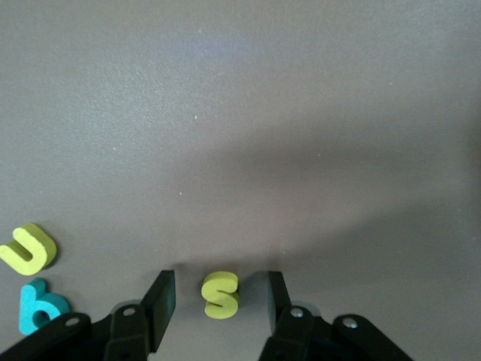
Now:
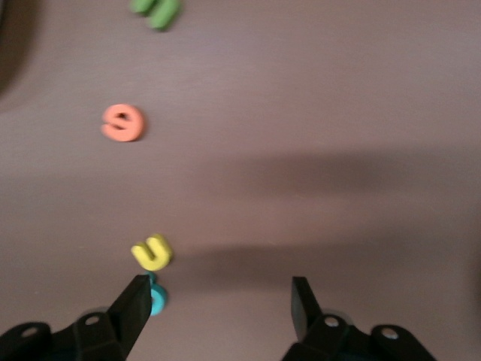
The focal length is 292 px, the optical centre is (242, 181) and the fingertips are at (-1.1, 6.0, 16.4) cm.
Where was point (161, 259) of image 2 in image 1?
[39, 256]
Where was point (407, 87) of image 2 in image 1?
out of view
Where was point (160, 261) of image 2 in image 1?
[38, 259]
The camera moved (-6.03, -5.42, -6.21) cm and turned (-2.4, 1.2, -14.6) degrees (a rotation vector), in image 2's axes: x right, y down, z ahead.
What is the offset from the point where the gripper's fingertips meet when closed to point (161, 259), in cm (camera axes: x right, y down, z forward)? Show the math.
Match in image 1: (39, 256)
Lens distortion: small
Corrected for the turn = (39, 256) rotated by (2.4, -1.2, 14.6) degrees = (20, 190)
Shift in x = 20 − 161 = -141 px
Pixels from centre = 20 − 242 = -222 px
Depth = (focal length × move right − pixels from centre × move ahead) ÷ shift = (292 × (-6.03) − (-222) × (-6.21)) ÷ (-141) = (-1760.76 − 1378.62) ÷ (-141) = -3139.38 ÷ (-141) = 22.3 cm
Right of the camera = (x − centre x) × depth ÷ focal length = (161 − 242) × 22.3 ÷ 292 = -6.2 cm
Down from the camera = (y − centre y) × depth ÷ focal length = (259 − 181) × 22.3 ÷ 292 = 6.0 cm
Offset = (right, down, depth) − fingertips = (-6.2, 6.0, 22.3) − (-1.1, 6.0, 16.4) = (-5.1, 0.0, 5.9) cm
Between the fingers? no
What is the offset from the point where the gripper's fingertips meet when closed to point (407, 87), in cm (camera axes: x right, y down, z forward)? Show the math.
Match in image 1: out of view, so can't triangulate
Depth ≈ 19.2 cm
Right of the camera ≈ 11.0 cm
Down from the camera ≈ -6.3 cm
Offset = (right, down, depth) − fingertips = (11.0, -6.3, 19.2) − (-1.1, 6.0, 16.4) = (12.1, -12.3, 2.8) cm
Between the fingers? no
